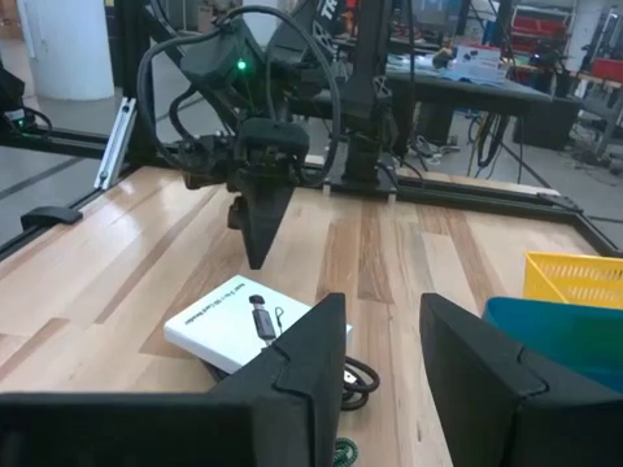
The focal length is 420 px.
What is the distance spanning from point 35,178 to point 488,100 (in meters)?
2.578

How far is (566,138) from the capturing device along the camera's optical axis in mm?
4398

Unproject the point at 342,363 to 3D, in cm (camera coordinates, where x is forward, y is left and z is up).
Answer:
(9.0, -0.7, -2.8)

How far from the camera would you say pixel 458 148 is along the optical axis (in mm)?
3440

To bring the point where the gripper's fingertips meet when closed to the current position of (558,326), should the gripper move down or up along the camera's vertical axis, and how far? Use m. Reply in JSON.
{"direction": "down", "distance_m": 0.062}

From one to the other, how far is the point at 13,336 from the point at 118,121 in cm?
39.2

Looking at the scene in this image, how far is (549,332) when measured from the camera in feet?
1.167

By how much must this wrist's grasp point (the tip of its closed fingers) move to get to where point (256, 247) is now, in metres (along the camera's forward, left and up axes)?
(0.290, 0.069, 0.007)

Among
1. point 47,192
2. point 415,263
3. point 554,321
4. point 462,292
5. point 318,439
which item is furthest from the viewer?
point 47,192

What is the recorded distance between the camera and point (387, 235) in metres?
0.581

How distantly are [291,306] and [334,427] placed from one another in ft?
0.879

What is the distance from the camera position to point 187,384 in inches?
12.92

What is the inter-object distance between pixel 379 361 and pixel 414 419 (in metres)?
0.062

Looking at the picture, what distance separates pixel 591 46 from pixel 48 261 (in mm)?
4914

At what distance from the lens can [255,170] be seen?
39.9 cm

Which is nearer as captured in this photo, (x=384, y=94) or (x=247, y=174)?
(x=247, y=174)

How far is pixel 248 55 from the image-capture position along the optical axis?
1.392 ft

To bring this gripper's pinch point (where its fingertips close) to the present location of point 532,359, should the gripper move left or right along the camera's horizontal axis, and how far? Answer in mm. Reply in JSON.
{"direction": "right", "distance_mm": 18}

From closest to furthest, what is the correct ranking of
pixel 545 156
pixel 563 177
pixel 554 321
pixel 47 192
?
pixel 554 321 < pixel 47 192 < pixel 563 177 < pixel 545 156

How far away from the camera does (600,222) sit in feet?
9.521

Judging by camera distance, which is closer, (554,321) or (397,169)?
(554,321)

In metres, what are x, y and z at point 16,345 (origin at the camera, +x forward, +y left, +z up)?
(0.351, 0.233, -0.089)

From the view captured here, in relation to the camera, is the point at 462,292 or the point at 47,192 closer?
the point at 462,292

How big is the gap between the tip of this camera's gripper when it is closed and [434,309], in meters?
0.017

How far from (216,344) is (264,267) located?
180 mm

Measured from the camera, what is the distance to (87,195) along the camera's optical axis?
59.9 centimetres

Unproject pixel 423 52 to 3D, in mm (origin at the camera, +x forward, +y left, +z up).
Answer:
(1289, -349, 561)
